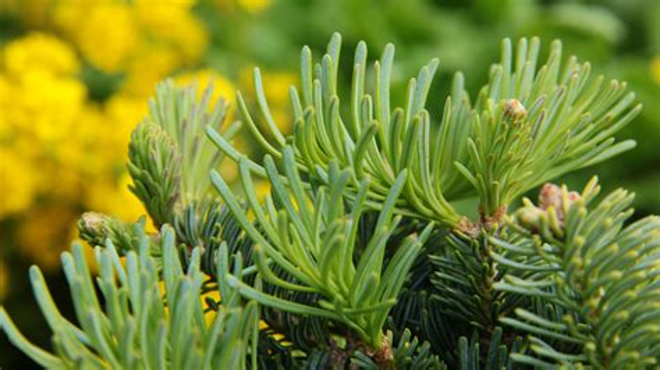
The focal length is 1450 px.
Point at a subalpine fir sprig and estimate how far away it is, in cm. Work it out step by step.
Location: (451, 142)
Edges: (209, 134), (639, 109)
Size in pixels = √((639 − 209)² + (134 − 109)²) = 431 px
Physical size ≈ 9.0 cm
Distance = focal length × physical size ÷ size in pixels = 1450 × 9.0 ÷ 431 = 30.3 cm
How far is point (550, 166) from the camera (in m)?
0.309
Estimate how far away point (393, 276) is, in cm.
28.3
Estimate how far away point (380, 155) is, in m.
0.305
